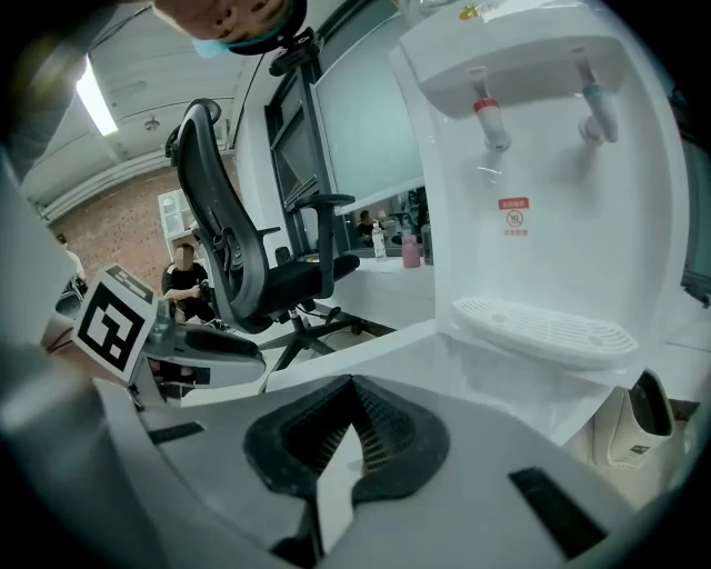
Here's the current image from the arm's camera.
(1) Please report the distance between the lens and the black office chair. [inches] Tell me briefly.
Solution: It's 16.0 in away.
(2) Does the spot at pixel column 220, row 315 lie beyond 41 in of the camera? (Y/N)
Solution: N
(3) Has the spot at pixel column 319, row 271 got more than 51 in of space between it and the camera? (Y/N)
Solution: N
